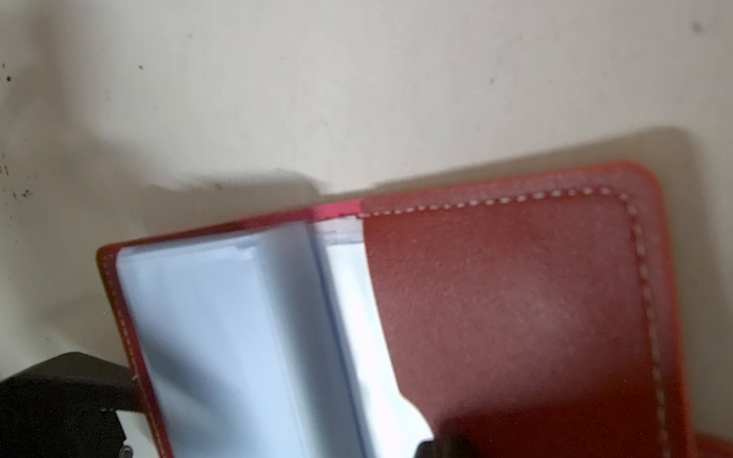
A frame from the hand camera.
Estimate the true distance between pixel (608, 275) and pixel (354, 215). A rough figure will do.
Around 2 inches.
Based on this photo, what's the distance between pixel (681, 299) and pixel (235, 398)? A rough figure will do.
Around 4 inches.
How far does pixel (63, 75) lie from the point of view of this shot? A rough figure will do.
That's 6 inches.
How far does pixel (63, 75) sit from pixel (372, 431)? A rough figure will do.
Roughly 6 inches in a straight line.
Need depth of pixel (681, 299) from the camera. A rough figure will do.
Maybe 2 inches.
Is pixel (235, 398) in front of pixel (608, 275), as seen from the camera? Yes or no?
no
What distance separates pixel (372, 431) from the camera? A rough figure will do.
It's about 4 inches away.
